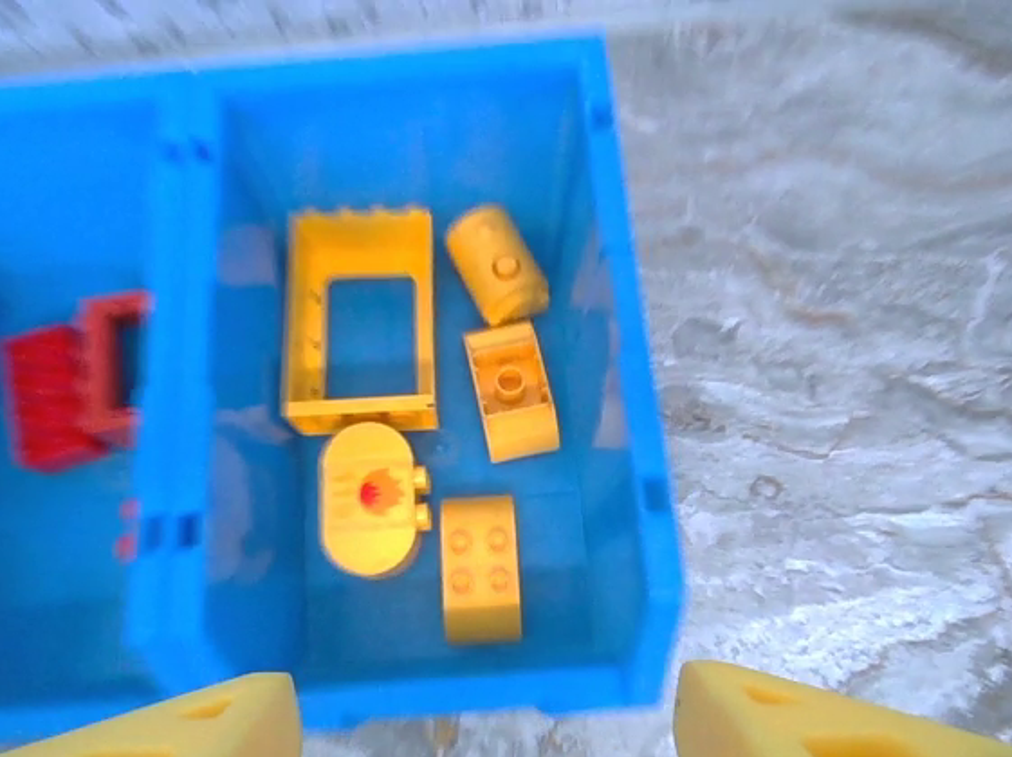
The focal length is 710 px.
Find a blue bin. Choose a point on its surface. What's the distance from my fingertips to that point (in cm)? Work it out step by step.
Where the fingertips would meet: pixel (486, 699), depth ≈ 9.3 cm
Blue bin: pixel (56, 193), depth ≈ 29.8 cm
Forward = object depth − fingertip depth = 29.8 − 9.3 = 20.5 cm
Right of the fingertips ≈ -18.1 cm
Down from the fingertips ≈ -13.8 cm
Straight-line distance = √(forward² + right² + down²) = √(20.5² + (-18.1)² + (-13.8)²) = 30.6 cm
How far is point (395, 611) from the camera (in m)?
0.309
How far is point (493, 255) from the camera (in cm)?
31.8
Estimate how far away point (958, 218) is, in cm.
35.4
